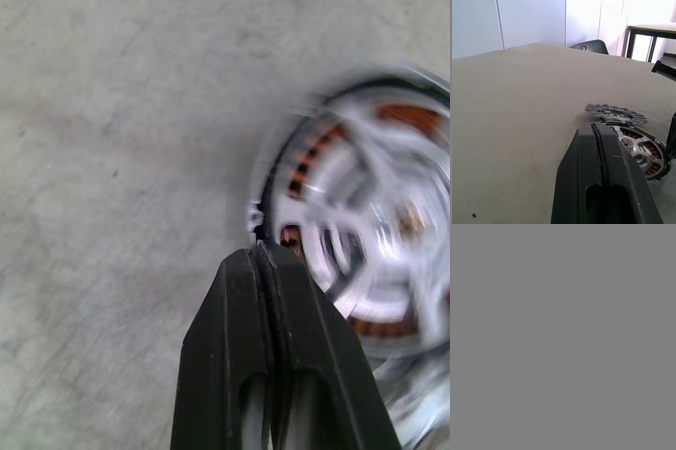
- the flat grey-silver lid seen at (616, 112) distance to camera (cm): 25.9
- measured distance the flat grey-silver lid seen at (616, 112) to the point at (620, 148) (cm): 19.8
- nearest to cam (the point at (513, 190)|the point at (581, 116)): point at (513, 190)
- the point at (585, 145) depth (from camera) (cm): 7.1
